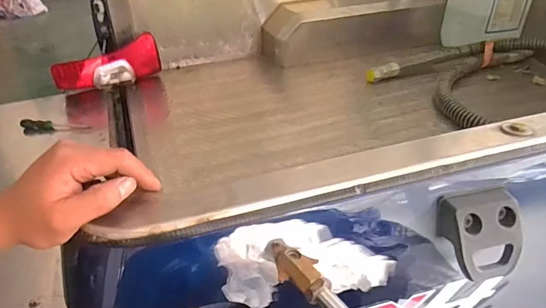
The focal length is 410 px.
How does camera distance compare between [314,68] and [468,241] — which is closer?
[468,241]

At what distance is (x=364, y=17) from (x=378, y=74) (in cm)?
31.6

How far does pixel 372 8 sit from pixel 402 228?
1.584 meters

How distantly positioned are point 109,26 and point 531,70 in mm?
1661

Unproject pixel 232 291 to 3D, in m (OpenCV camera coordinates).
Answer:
(-0.038, 0.128, 0.378)

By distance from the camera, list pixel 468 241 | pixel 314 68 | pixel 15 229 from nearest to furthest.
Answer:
pixel 15 229
pixel 468 241
pixel 314 68

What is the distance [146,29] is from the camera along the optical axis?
1.704 metres

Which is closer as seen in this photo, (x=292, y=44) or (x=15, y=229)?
(x=15, y=229)

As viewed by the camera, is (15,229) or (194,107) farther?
(194,107)

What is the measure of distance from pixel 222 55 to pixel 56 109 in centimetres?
76.5

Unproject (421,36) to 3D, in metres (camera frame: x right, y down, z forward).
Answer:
(0.663, -0.527, 1.912)

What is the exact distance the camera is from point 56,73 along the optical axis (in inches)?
61.52

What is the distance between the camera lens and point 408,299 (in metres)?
0.458

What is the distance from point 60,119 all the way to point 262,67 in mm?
891

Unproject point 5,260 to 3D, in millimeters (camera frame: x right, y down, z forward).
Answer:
(-590, 234, 861)

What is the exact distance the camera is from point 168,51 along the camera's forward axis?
1810 millimetres

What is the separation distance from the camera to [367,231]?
0.408 m

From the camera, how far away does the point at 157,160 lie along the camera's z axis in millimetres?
1285

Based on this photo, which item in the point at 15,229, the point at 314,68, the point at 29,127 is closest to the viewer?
the point at 15,229

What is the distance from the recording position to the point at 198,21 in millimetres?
1796

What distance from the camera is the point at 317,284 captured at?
0.333 meters

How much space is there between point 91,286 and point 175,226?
0.370 feet

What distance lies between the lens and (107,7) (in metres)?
1.572
